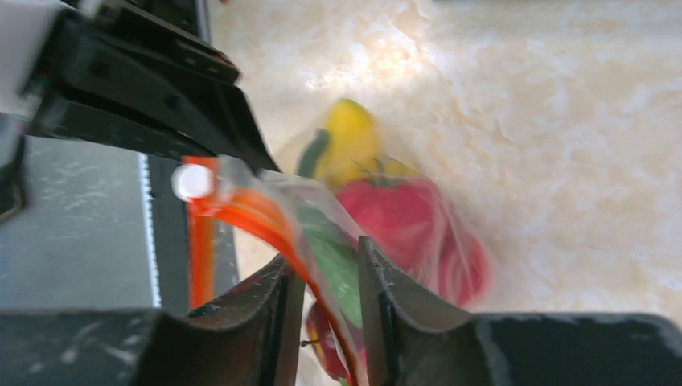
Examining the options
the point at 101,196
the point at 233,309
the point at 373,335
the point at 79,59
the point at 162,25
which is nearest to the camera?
the point at 233,309

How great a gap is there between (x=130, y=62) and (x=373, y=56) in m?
0.263

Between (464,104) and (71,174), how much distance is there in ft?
1.791

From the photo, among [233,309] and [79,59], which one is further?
[79,59]

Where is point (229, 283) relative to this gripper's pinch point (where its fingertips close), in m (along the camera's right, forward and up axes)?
(-0.130, 0.267, -0.085)

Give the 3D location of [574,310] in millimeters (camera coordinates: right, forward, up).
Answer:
(204, 300, -100)

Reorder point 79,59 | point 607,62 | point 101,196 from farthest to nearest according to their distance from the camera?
point 101,196 > point 607,62 > point 79,59

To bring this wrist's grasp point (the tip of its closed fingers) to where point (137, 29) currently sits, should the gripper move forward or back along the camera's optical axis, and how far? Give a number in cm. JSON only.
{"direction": "forward", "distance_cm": 2.4}

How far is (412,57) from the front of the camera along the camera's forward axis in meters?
0.352

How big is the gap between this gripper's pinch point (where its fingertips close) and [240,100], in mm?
128

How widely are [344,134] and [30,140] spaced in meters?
0.521

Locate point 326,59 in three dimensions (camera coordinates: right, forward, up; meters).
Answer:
(-0.017, 0.384, 0.151)

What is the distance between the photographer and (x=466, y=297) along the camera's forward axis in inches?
12.00

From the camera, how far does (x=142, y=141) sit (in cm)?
17.9

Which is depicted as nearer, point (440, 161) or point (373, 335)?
point (373, 335)

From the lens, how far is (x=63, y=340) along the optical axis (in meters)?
0.031

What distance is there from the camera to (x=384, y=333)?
7.6 centimetres

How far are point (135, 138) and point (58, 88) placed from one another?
3.6 centimetres

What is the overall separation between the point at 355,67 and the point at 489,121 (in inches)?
5.86

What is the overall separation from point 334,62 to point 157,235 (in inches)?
12.28

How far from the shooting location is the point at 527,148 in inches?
12.44

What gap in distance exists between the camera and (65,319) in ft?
0.107

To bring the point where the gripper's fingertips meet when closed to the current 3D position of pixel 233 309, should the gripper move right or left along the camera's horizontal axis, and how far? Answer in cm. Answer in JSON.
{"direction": "left", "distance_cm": 1.9}

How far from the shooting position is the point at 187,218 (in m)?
0.435

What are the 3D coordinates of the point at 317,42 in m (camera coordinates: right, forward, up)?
(-0.027, 0.388, 0.172)

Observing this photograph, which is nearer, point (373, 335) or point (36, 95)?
point (373, 335)

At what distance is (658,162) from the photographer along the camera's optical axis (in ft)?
0.930
